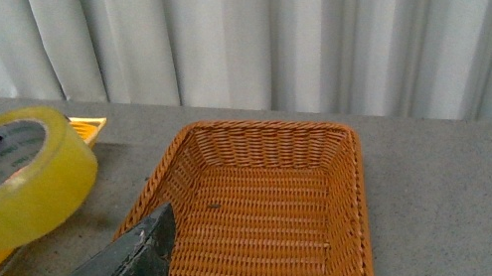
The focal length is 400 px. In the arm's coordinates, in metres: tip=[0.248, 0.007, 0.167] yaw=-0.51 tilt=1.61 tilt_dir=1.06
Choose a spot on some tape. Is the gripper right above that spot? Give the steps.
Tape: pixel (37, 178)
Where the gripper would land: below the image
Gap right in the image ≈ -0.215 m
Gap up in the image ≈ 0.171 m
Image right, in the arm's axes = (cos(yaw), sin(yaw)) = (cos(-0.51), sin(-0.51)) = (0.873, -0.488)
Image up, in the arm's axes = (-sin(yaw), cos(yaw)) = (0.488, 0.873)
Move = gap right × image right + gap up × image up = -0.215 × (0.873, -0.488) + 0.171 × (0.488, 0.873) = (-0.104, 0.254) m
Target = tip + move = (0.248, 0.007) + (-0.104, 0.254) = (0.144, 0.261) m
Length of the move = √((-0.104)² + 0.254²) = 0.274 m
Lined up (within 0.02 m)? 0.274 ≥ 0.02, so no
